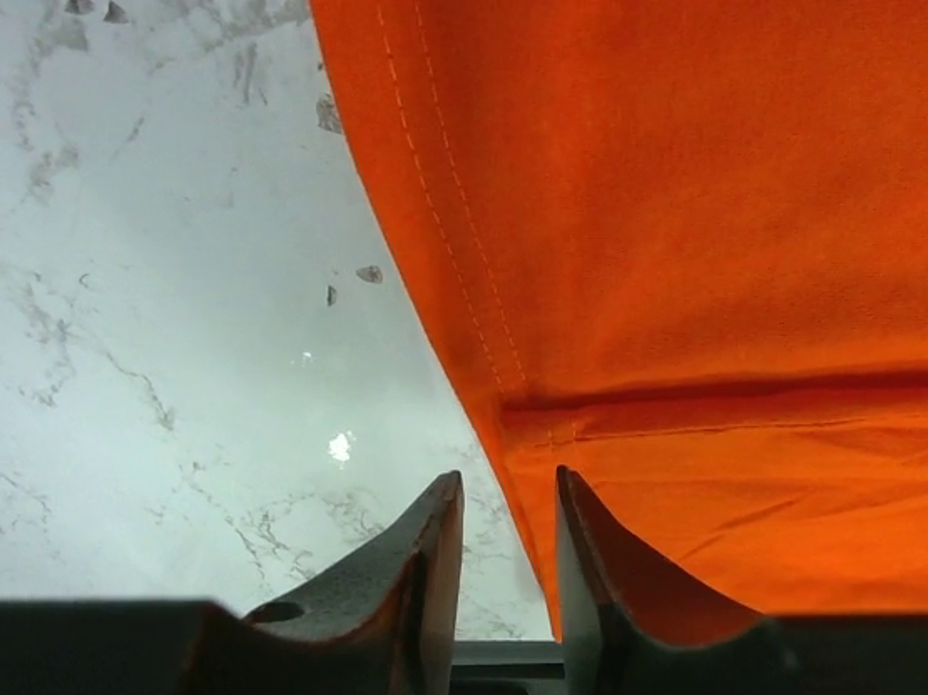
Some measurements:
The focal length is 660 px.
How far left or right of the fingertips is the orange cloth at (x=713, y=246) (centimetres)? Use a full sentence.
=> The lateral offset of the orange cloth from the gripper fingertips is 4.1 cm right.
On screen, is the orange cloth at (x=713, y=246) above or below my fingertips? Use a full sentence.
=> In the image, the orange cloth at (x=713, y=246) is above the fingertips.
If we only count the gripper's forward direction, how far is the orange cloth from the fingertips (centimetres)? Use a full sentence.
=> Depth-wise, along the approach, the orange cloth lies in front of the fingers by 2.4 cm.
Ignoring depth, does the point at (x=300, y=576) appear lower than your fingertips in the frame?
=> Yes.
